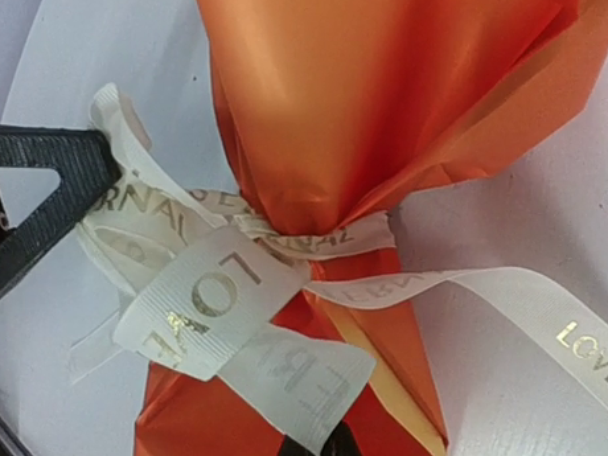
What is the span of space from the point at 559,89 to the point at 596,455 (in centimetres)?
13.5

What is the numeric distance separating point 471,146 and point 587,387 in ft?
0.344

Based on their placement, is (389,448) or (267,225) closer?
(389,448)

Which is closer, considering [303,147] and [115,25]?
[303,147]

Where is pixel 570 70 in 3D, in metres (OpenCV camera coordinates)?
(0.072, -0.042, 0.104)

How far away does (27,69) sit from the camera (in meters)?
0.430

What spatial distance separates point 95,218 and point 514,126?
0.123 m

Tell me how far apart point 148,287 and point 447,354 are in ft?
0.408

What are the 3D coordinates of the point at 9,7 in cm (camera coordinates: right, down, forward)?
(-36.8, -26.9, 43.9)

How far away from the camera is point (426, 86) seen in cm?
12.9

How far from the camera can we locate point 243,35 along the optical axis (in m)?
0.114

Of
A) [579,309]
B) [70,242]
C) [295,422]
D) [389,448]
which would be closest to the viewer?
[295,422]

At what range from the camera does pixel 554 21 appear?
0.324 feet

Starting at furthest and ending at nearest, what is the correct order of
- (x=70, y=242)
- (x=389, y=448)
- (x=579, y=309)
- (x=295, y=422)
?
(x=70, y=242) > (x=579, y=309) > (x=389, y=448) > (x=295, y=422)

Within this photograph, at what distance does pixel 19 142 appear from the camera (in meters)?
0.111

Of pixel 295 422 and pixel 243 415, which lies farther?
pixel 243 415

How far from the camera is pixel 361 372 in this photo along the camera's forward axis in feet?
0.294

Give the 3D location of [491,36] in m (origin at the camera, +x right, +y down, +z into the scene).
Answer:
(0.053, -0.055, 0.115)

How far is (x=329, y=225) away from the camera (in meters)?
0.149

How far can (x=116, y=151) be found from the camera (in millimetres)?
121

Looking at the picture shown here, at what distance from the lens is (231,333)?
9.4 centimetres

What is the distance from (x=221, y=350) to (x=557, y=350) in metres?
0.128

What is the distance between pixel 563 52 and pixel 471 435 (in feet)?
0.471
